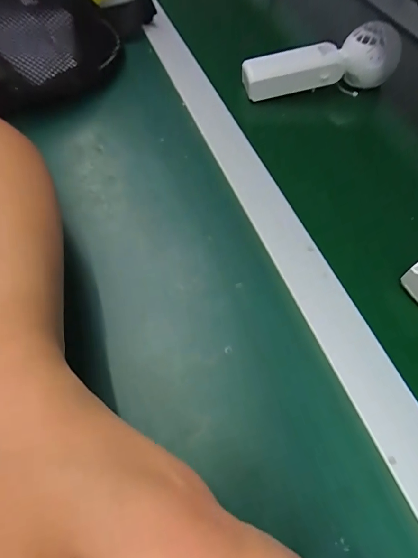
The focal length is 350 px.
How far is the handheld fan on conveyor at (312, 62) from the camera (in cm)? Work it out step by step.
Endpoints: (246, 92), (402, 44)
Physical span ≈ 18.3 cm
Apparent span = √((402 - 246)² + (92 - 44)²) = 163 px
Depth = focal length · physical span / apparent span = 350 · 18.3 / 163 = 39.3 cm
